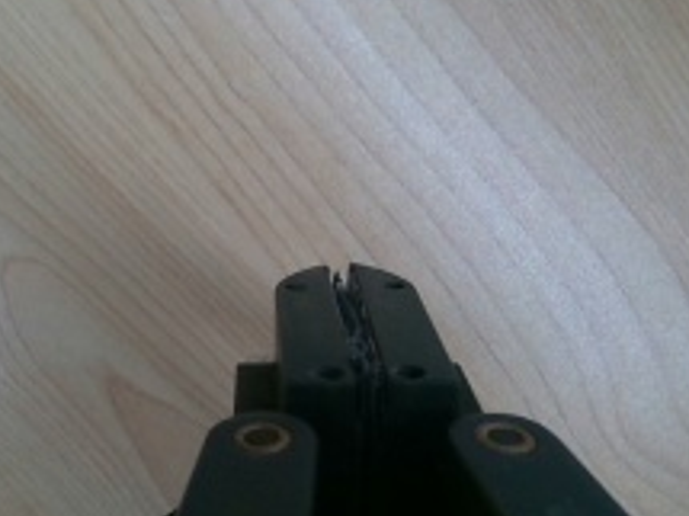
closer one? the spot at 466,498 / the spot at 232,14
The spot at 466,498
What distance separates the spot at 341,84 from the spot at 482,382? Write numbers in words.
Nine centimetres
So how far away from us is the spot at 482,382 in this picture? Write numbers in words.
Nineteen centimetres
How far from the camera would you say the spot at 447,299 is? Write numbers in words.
Nineteen centimetres
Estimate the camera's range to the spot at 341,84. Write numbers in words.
Eighteen centimetres
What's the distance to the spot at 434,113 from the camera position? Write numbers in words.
Eighteen centimetres
